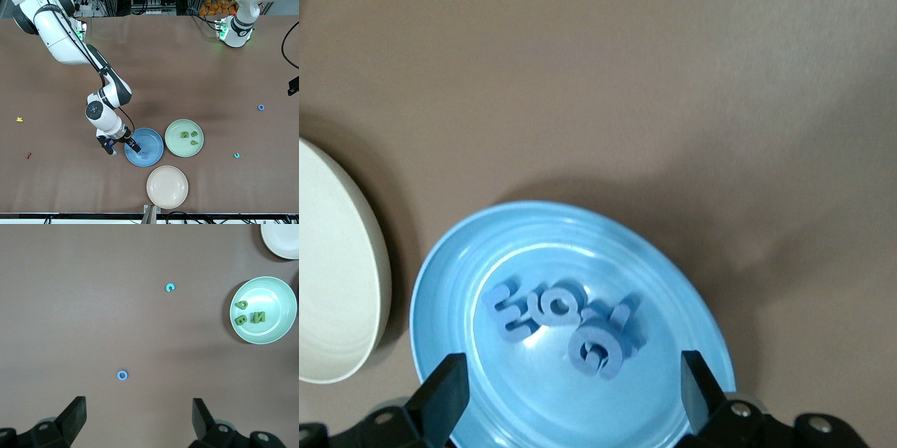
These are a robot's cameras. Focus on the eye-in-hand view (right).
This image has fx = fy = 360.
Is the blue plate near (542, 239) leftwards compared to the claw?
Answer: yes
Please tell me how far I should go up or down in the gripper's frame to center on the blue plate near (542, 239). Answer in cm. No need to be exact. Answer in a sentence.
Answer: Relative to where the jaws point in the wrist view, the blue plate near (542, 239) is 5 cm up.
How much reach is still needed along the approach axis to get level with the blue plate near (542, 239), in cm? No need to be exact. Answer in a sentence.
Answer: Along where the gripper points, the separation between its tips and the blue plate near (542, 239) is 4 cm.
